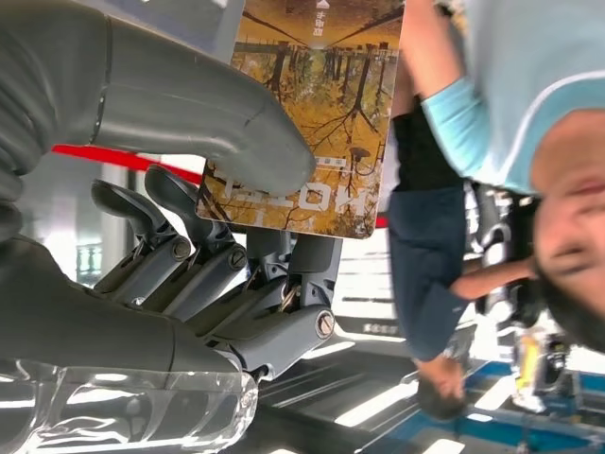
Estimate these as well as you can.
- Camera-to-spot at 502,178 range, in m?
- 0.67 meters
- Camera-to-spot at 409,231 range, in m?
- 1.57 meters
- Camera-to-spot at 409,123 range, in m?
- 1.65 meters
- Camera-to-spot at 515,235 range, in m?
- 1.62 meters
